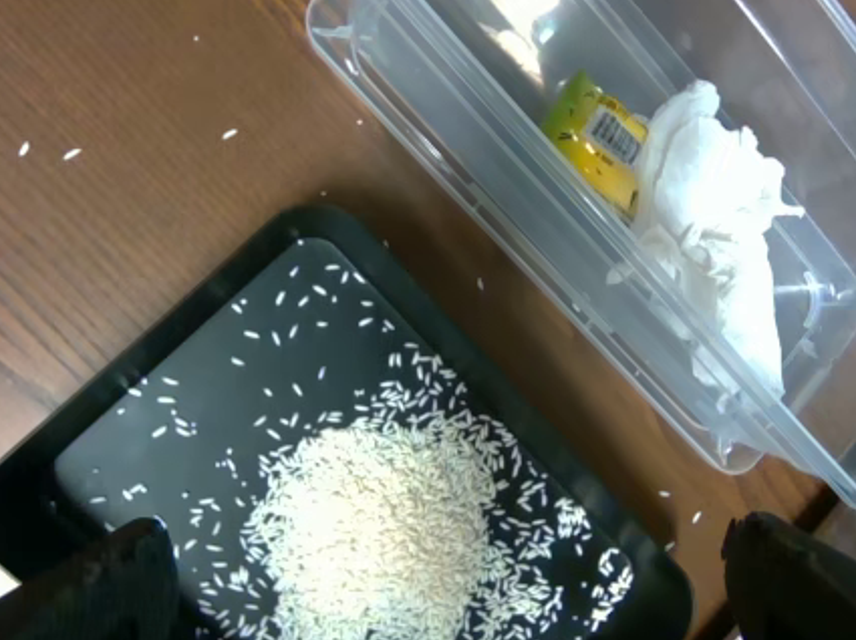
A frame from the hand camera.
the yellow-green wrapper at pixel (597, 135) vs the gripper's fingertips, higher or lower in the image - higher
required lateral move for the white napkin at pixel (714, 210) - right
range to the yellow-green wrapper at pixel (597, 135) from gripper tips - 10.1 inches
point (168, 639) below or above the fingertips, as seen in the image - below
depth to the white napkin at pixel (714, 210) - 12.0 inches
